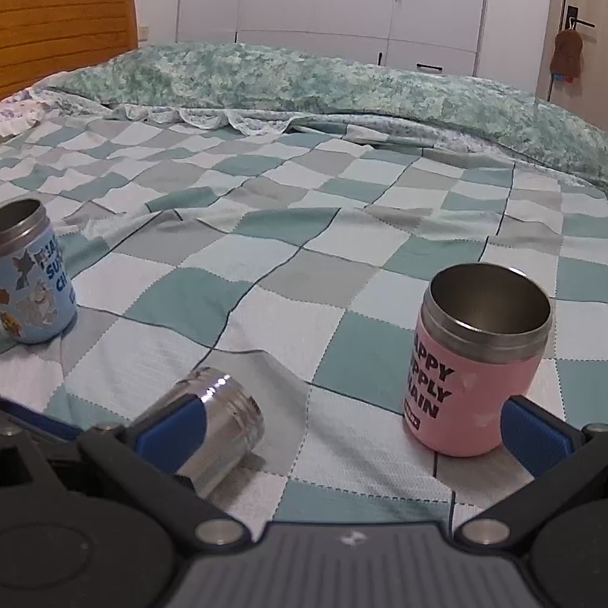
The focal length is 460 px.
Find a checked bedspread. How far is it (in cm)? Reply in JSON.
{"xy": [330, 242], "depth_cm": 54.9}
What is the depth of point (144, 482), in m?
0.07
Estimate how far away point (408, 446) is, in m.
0.29
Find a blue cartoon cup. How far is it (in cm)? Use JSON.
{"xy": [25, 272], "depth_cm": 29.9}
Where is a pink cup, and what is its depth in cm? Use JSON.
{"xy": [470, 370], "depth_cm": 24.2}
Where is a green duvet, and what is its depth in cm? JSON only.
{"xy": [354, 89], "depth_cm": 101.7}
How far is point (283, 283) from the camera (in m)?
0.46
